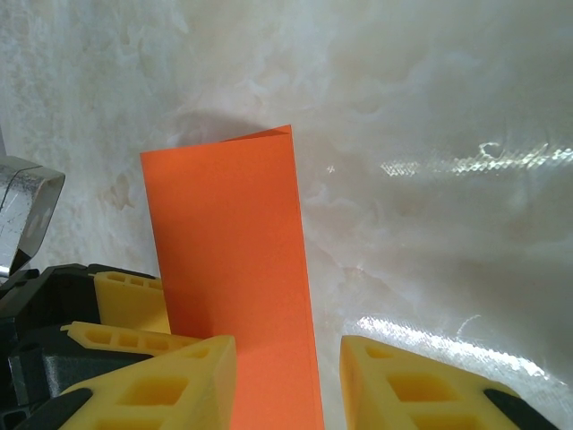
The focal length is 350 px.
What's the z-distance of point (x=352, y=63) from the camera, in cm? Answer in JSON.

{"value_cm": 11.2}

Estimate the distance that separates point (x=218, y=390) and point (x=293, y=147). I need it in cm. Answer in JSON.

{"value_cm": 9.1}

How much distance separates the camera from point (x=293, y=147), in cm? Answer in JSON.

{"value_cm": 13.6}

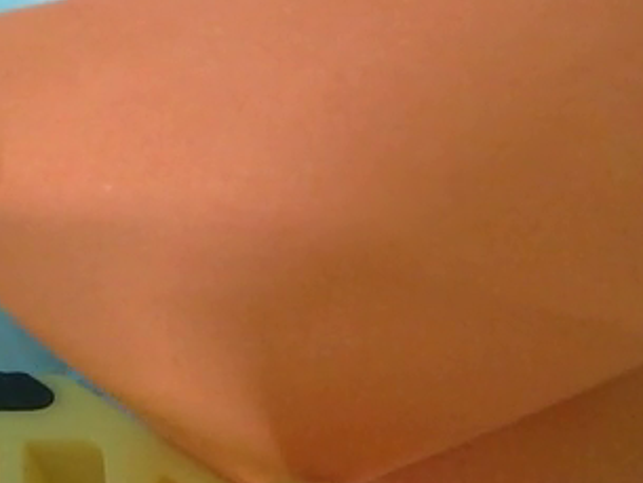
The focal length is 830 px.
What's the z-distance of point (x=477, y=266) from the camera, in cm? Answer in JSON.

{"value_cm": 7.4}

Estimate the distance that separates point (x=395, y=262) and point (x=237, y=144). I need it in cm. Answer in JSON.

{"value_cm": 1.9}

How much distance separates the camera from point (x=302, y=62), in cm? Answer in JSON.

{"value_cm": 7.2}

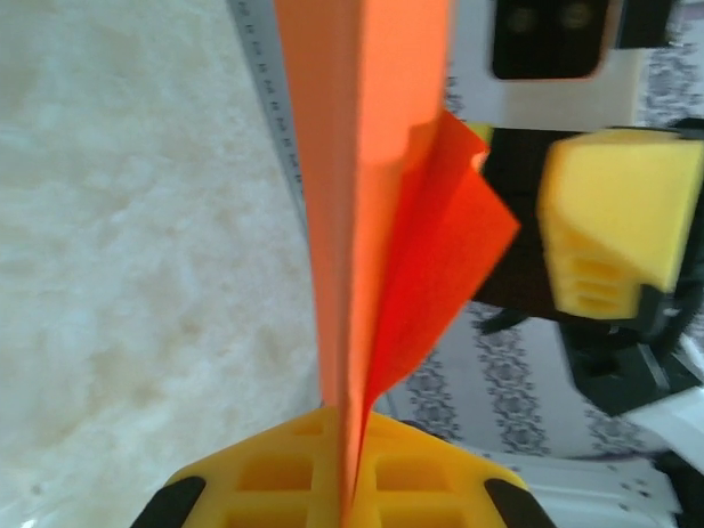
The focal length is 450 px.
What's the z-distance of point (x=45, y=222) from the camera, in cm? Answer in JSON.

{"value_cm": 27.4}

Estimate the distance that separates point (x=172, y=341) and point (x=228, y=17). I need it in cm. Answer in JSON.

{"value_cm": 42.8}

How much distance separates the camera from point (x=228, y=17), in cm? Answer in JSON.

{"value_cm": 56.1}

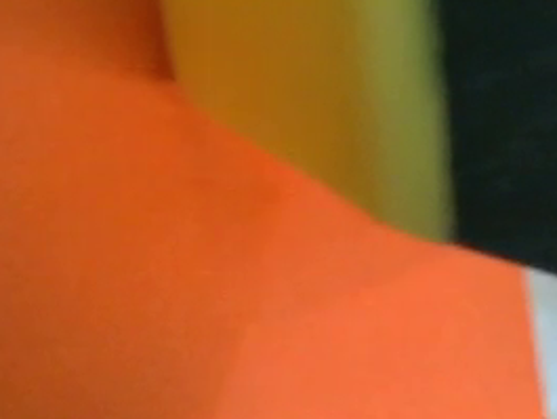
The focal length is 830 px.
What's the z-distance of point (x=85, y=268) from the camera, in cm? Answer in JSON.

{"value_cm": 8.4}

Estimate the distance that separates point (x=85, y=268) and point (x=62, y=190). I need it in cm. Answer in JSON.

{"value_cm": 0.8}

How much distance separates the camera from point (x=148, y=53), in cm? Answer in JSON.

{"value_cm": 8.7}

